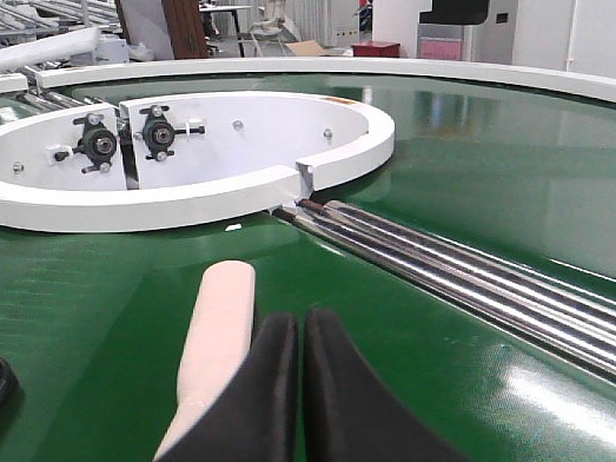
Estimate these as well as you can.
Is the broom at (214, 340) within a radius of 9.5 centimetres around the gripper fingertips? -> no
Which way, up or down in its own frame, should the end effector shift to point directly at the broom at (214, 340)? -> down
